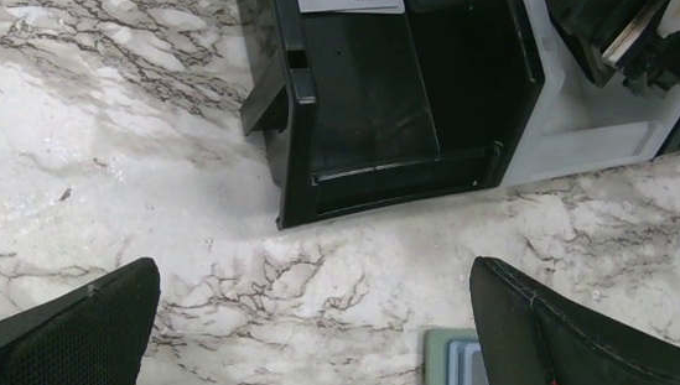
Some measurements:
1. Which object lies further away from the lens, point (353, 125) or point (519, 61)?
Point (353, 125)
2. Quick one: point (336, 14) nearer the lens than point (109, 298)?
No
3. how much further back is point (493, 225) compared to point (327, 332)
Roughly 1.9 in
